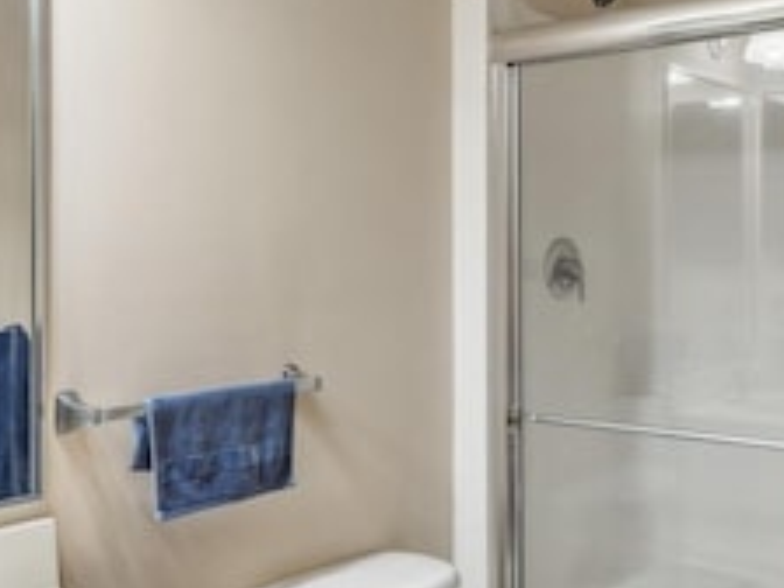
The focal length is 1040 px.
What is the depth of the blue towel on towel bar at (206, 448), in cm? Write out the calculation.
Edges: (134, 456), (295, 456)
Physical span ~ 24.2 cm
Span in the image = 295 - 134 = 161 px
Distance = focal length * physical span / span in the image = 1040 * 24.2 / 161 = 156.3 cm
